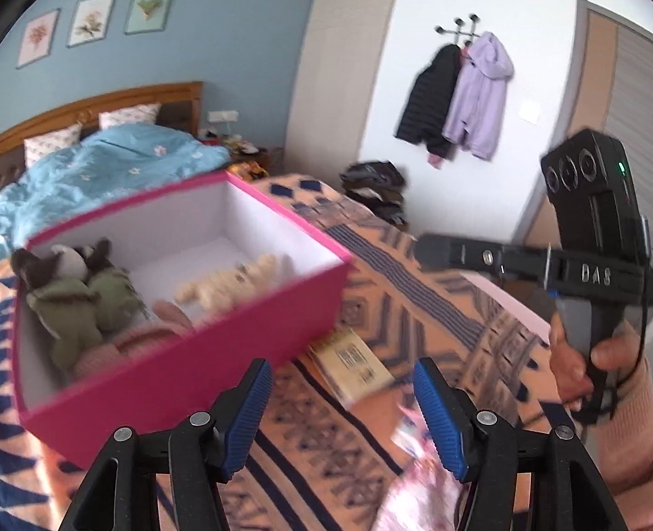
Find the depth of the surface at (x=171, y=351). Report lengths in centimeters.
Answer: The surface at (x=171, y=351) sits 14.7 centimeters from the camera.
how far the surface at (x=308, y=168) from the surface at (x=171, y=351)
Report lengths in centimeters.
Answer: The surface at (x=308, y=168) and the surface at (x=171, y=351) are 233.2 centimeters apart.
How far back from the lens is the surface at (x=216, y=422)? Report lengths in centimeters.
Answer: The z-distance from the camera to the surface at (x=216, y=422) is 6.9 centimeters.
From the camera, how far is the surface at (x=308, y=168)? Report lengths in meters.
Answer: The range from the camera to the surface at (x=308, y=168) is 2.308 meters.
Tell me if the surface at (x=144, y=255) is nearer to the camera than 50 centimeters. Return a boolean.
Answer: True
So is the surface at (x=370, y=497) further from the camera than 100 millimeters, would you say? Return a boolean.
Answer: True
